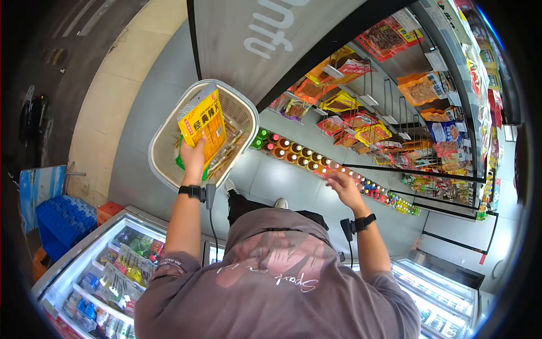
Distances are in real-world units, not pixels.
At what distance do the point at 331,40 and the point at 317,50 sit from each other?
56 mm

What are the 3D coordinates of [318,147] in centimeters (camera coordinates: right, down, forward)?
(44.2, -14.7, 139.4)

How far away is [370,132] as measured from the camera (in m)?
1.08

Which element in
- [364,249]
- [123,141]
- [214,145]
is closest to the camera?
[364,249]

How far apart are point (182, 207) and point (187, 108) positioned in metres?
0.24

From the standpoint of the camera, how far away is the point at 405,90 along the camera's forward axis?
511mm

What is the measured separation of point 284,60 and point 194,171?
0.38 m

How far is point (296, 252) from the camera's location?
305 millimetres

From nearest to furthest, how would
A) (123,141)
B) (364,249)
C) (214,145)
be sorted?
(364,249)
(214,145)
(123,141)

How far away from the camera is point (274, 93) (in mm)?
608

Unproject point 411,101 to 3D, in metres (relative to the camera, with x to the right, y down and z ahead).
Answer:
(0.684, -0.301, 0.551)

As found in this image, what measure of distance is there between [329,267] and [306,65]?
0.46 meters

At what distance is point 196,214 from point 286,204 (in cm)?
113.0

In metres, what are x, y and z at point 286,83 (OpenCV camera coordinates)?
(0.068, -0.260, 0.507)

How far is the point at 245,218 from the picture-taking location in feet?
1.90

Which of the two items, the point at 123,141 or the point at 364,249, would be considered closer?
the point at 364,249

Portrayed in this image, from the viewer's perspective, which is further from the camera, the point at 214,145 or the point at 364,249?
the point at 214,145

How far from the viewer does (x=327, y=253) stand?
1.093 ft

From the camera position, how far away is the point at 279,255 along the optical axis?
0.30 m

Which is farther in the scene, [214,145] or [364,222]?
[214,145]

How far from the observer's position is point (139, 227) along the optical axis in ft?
3.24

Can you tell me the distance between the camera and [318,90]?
0.91 meters

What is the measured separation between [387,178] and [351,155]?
828 mm
